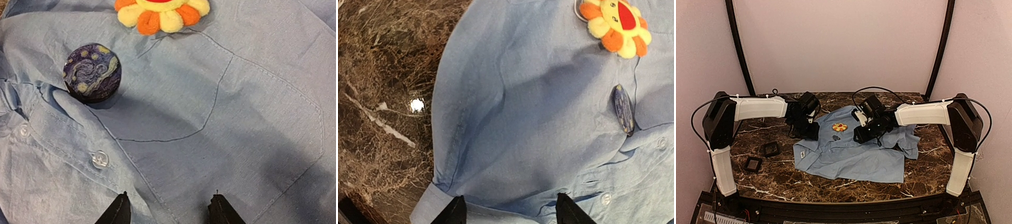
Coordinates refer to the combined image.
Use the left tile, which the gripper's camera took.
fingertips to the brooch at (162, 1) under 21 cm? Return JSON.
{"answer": true}
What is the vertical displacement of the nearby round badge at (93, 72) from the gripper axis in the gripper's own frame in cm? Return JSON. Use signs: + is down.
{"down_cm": -4.4}
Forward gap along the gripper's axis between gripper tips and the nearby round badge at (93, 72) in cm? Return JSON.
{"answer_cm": 7.4}
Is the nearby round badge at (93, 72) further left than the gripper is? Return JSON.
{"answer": true}
